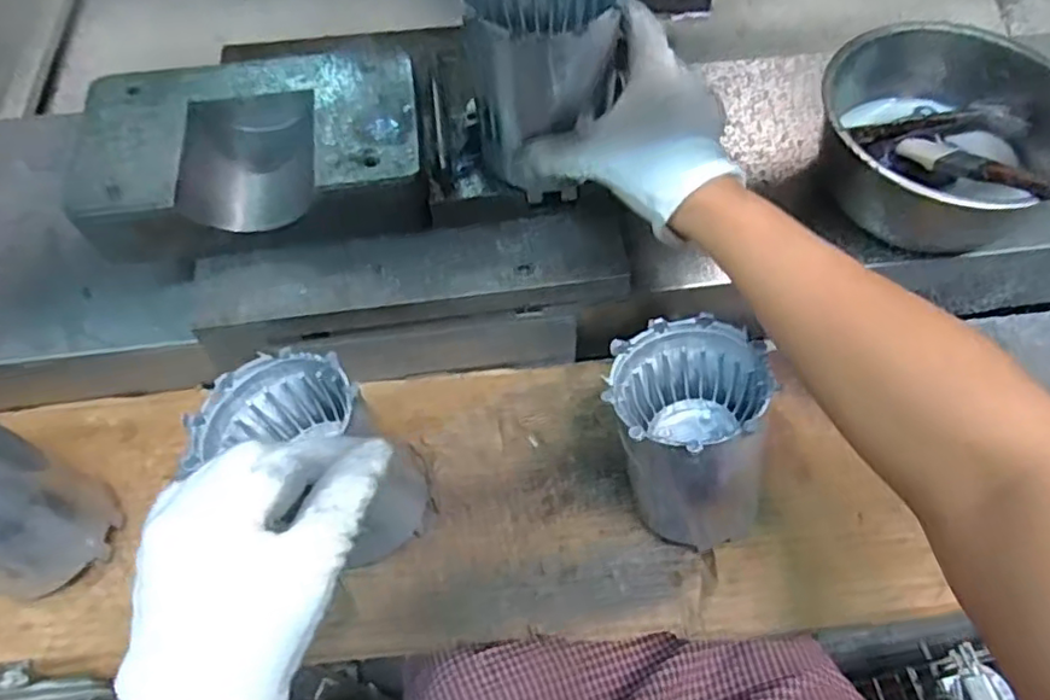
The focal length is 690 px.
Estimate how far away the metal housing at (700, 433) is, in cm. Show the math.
Edge pixels: (697, 315), (697, 551)
Actual span ≈ 15.1 cm
Apparent span = 551 − 315 = 236 px
Distance from the camera = focal length × actual span ÷ apparent span = 690 × 15.1 ÷ 236 = 44.1 cm
